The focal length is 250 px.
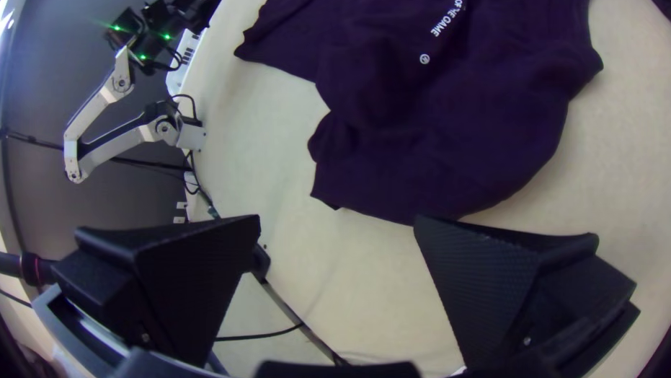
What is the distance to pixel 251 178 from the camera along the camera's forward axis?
365 millimetres

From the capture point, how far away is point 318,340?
28.3cm

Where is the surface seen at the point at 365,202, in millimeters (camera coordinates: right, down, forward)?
(27, 12, 224)

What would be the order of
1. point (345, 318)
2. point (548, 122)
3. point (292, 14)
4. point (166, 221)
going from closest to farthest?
point (548, 122) → point (345, 318) → point (292, 14) → point (166, 221)

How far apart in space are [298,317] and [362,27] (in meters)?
0.347

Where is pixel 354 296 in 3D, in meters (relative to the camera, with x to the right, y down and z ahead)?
(0.020, 0.119, 0.254)

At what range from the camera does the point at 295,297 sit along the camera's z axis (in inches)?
12.05

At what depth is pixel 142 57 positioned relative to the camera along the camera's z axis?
0.949 ft

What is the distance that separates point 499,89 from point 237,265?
21.1 centimetres

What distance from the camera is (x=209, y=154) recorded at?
46.5 centimetres

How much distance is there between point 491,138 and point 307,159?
0.206 metres

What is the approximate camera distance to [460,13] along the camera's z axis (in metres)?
0.164

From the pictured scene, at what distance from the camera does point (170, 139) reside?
0.435 m

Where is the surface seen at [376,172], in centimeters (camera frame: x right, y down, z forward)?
(3.7, -1.4, 21.9)

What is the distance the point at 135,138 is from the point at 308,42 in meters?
0.403

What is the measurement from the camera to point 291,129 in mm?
316

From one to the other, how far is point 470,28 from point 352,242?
246mm

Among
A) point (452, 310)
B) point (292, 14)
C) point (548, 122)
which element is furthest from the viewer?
point (292, 14)

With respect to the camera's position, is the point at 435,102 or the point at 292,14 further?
the point at 292,14

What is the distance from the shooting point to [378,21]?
0.180 metres

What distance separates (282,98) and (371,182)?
19.7 centimetres

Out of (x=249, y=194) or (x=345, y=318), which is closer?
(x=345, y=318)

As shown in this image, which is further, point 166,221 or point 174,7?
point 166,221
